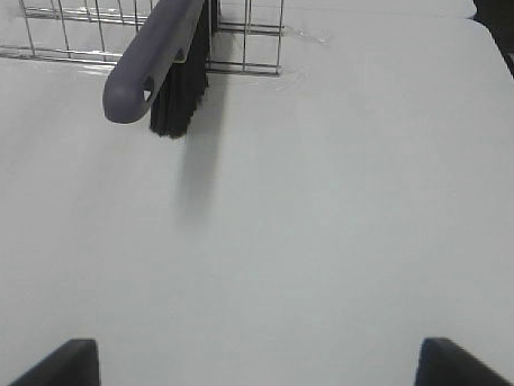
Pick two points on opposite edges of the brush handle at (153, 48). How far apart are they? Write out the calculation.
Actual size ≈ 3.0 cm
Edge pixels: (135, 36), (172, 61)
Size in the image = √((172 − 135)² + (61 − 36)²) = 45 px
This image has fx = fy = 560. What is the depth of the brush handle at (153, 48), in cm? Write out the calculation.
Depth = focal length × actual size ÷ size in the image = 560 × 3.0 ÷ 45 = 37.3 cm
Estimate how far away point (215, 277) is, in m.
0.426
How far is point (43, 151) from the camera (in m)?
0.502
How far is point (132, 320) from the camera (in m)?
0.397
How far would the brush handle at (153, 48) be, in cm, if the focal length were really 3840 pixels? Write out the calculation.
Depth = focal length × actual size ÷ size in the image = 3840 × 3.0 ÷ 45 = 256.0 cm
